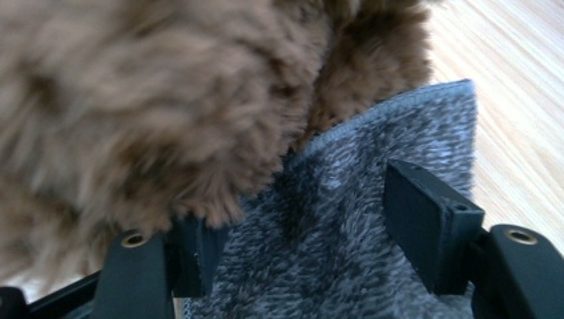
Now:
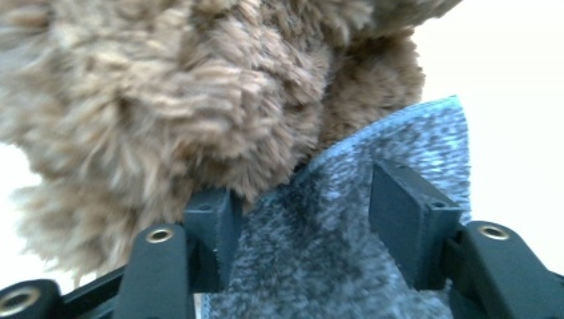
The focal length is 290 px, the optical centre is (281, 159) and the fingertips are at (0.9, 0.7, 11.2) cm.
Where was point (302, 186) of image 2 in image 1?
[297, 171]
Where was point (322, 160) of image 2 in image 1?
[321, 144]
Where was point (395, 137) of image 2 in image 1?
[402, 122]
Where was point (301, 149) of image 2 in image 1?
[293, 133]
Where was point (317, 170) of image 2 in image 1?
[315, 156]
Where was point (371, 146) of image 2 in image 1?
[375, 131]
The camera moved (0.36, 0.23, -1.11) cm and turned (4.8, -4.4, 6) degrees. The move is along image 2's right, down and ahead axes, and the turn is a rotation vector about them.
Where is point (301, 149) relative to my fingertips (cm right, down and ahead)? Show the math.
Same point in image 1: (293, 133)
Lens distortion: small
Corrected for the turn = (293, 133) rotated by (-4.8, 4.4, -6) degrees = (314, 155)
Shift in x = 314 - 301 = 13 px
Pixels from centre = 314 - 281 = 33 px
Depth = (focal length * move right - pixels from centre * move ahead) / shift = (290 * 0.36 - 33 * (-1.11)) / 13 = (104.4 - (-36.63)) / 13 = 141.03 / 13 = 10.8 cm
Right of the camera = (x - centre x) * depth / focal length = (301 - 281) * 10.8 / 290 = 0.7 cm
Down from the camera = (y - centre y) * depth / focal length = (149 - 159) * 10.8 / 290 = -0.4 cm
Offset = (right, down, depth) - fingertips = (0.7, -0.4, 10.8) - (0.9, 0.7, 11.2) = (-0.2, -1.1, -0.4) cm
Between the fingers? maybe
